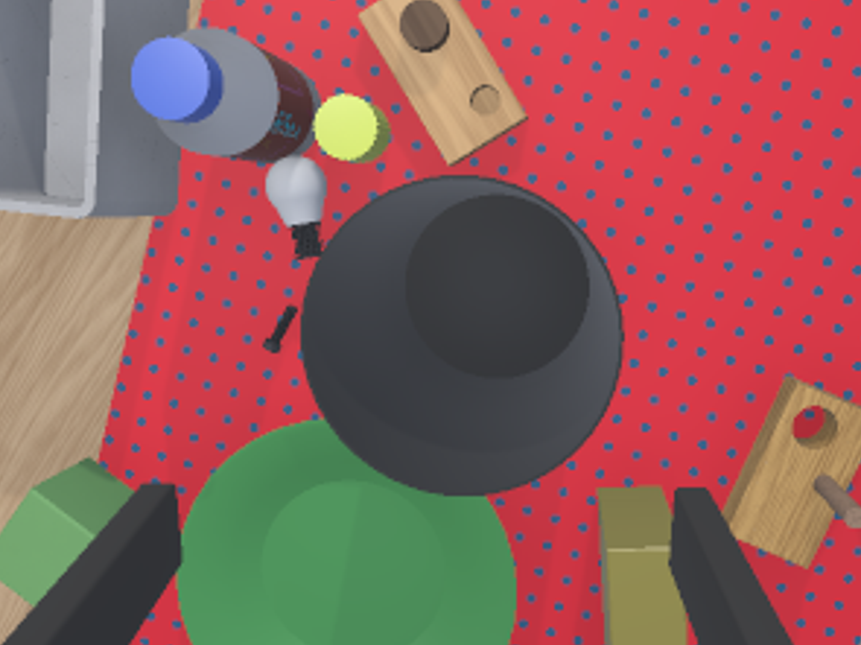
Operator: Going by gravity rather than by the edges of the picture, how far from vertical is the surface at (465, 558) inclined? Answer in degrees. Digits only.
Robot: 64
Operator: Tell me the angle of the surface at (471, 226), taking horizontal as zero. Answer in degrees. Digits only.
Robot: 0
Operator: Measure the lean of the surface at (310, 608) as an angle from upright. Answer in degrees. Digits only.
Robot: 90
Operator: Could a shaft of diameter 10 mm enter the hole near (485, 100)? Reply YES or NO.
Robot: YES
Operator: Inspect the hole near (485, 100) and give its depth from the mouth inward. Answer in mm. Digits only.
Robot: 10
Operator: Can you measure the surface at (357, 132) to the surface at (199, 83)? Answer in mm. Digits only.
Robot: 87
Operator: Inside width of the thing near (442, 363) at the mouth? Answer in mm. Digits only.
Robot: 97
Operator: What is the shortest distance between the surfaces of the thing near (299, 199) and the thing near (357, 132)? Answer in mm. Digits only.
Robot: 10
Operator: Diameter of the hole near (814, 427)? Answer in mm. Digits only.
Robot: 21
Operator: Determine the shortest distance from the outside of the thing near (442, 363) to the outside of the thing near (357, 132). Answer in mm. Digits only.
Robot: 40
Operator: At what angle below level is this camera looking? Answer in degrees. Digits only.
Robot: 78
